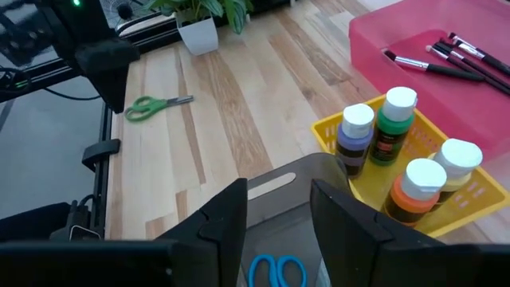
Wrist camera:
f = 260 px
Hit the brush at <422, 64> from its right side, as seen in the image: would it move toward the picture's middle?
yes
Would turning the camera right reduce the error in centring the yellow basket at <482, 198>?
yes
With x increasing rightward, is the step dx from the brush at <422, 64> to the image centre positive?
no
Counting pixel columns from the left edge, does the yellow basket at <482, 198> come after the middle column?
yes
